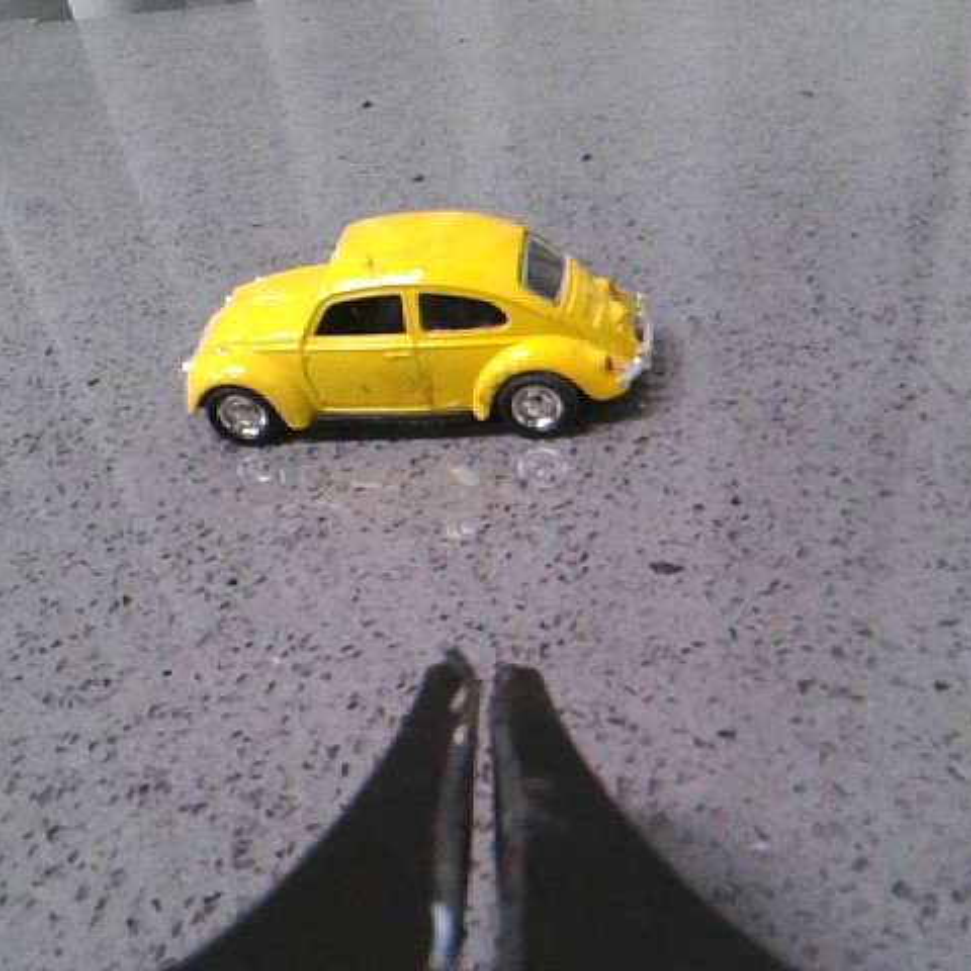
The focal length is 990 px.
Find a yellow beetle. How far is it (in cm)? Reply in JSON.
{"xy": [435, 312], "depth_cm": 21.4}
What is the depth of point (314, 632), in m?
0.18
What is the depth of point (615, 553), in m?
0.19
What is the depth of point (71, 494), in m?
0.23
